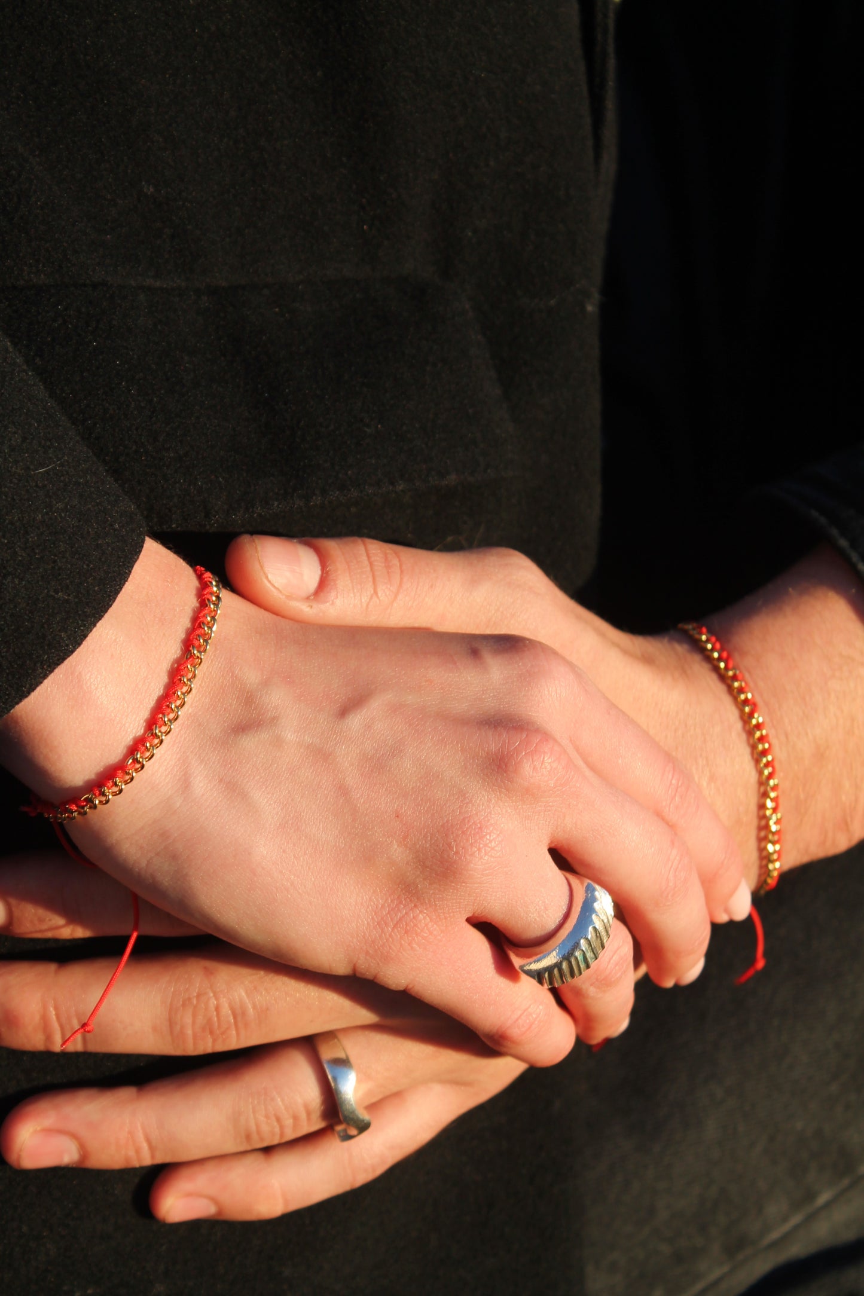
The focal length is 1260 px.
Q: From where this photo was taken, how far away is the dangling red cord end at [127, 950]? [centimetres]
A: 25 cm
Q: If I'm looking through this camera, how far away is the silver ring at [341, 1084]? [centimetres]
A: 27 cm
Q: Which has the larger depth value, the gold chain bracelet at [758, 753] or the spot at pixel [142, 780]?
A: the gold chain bracelet at [758, 753]
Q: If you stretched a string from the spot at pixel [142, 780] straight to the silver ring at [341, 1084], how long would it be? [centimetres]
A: 9 cm
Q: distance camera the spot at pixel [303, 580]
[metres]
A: 0.24 m
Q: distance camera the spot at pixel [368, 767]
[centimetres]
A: 23 cm
